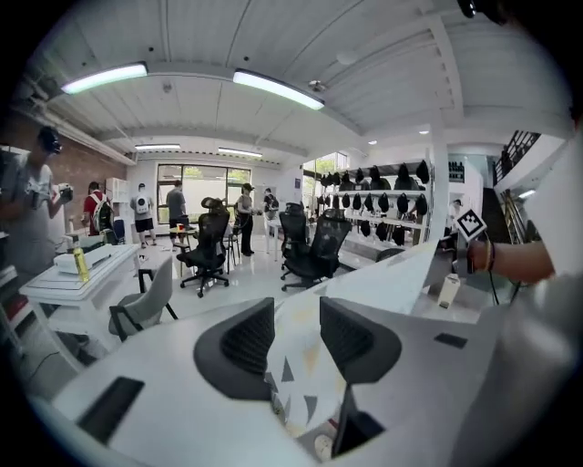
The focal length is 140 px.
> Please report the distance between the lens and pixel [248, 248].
About 298.6 centimeters.
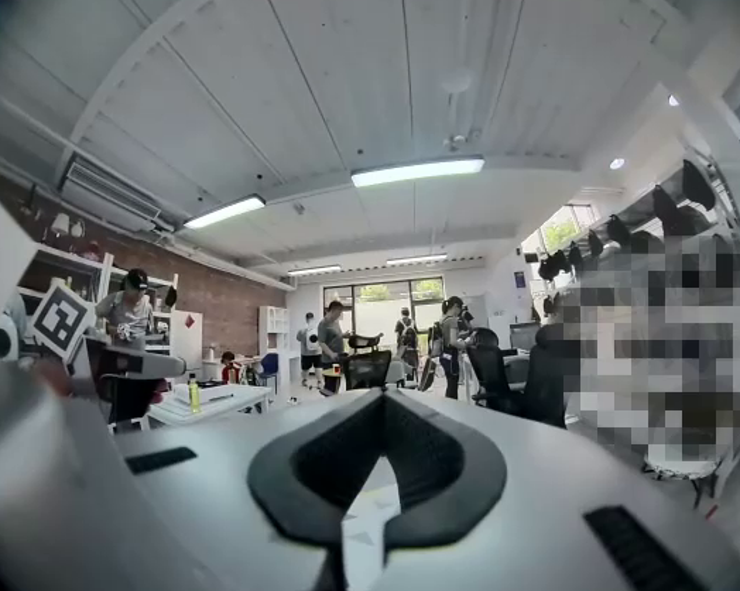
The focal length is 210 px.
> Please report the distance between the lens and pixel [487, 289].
About 468.1 centimeters.
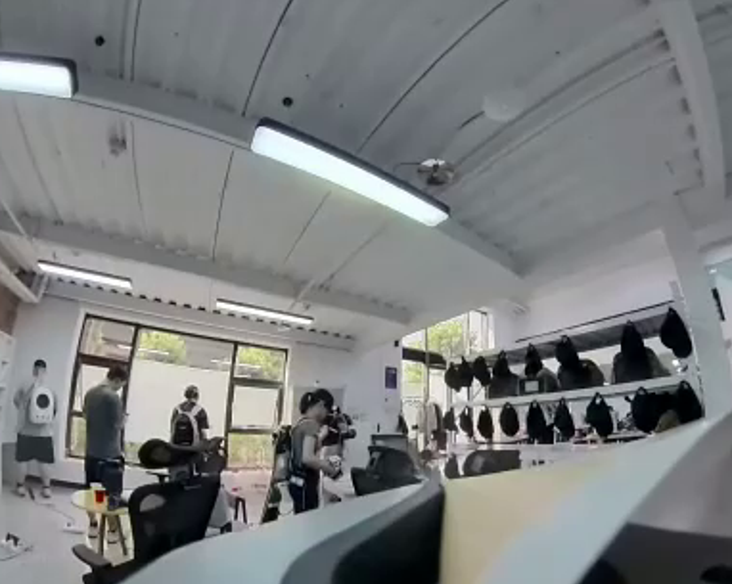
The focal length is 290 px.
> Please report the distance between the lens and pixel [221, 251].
About 301.4 centimeters.
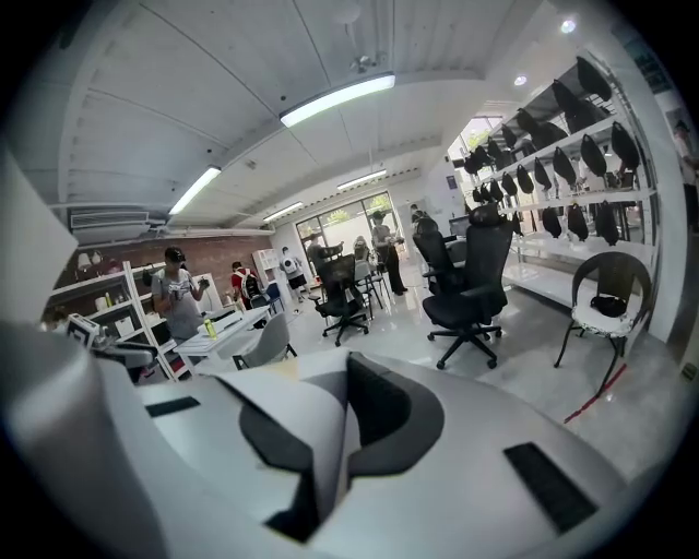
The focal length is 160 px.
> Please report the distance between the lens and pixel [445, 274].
About 140.6 centimeters.
